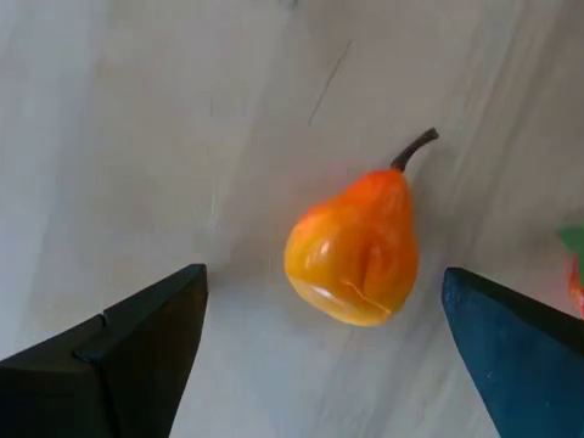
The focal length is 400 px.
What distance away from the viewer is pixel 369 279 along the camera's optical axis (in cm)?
8.2

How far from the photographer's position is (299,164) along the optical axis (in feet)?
0.348

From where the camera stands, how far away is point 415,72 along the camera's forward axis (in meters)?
0.102

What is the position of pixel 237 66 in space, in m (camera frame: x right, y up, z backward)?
(-0.014, 0.040, -0.102)

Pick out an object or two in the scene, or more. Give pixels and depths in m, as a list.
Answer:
- orange pear (355,247): 0.082 m
- table (82,145): 0.105 m

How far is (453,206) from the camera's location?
108 mm

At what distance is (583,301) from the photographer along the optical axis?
100 mm

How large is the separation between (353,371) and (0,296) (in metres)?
0.104

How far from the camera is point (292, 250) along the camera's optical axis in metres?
0.091

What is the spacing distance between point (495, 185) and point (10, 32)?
0.134 m

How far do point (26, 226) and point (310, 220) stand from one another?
81 mm

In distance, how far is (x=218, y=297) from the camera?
0.366ft

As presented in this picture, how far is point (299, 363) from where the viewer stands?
0.115 m

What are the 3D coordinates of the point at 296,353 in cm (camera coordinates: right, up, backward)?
(0.1, -3.9, -11.4)
